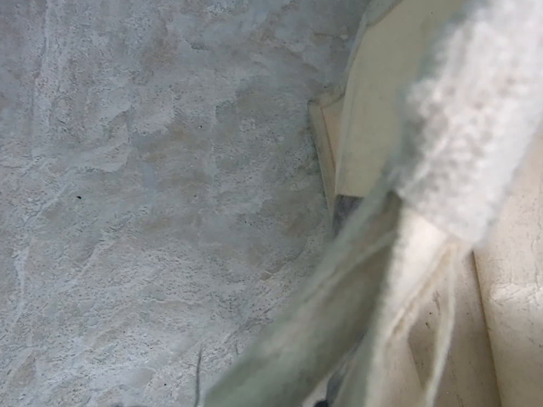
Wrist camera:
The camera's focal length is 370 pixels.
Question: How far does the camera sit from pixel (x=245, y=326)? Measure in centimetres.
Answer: 29.2 cm

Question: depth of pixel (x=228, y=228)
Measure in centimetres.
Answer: 31.2 cm

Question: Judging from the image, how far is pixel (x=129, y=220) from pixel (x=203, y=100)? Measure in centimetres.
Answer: 11.4 cm

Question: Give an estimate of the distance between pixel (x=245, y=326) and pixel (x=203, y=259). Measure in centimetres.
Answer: 5.9 cm

